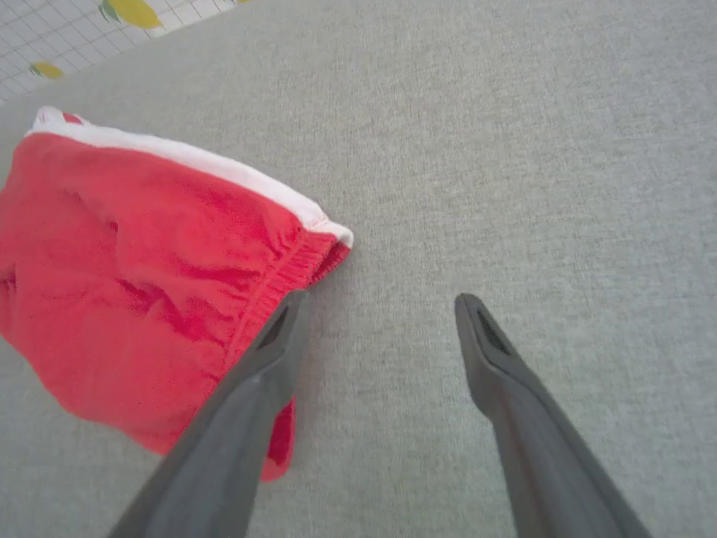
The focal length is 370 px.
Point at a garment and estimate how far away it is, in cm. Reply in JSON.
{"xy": [138, 249], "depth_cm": 18.0}
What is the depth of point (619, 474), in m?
0.121
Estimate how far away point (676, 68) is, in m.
0.168
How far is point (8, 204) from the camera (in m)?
0.249
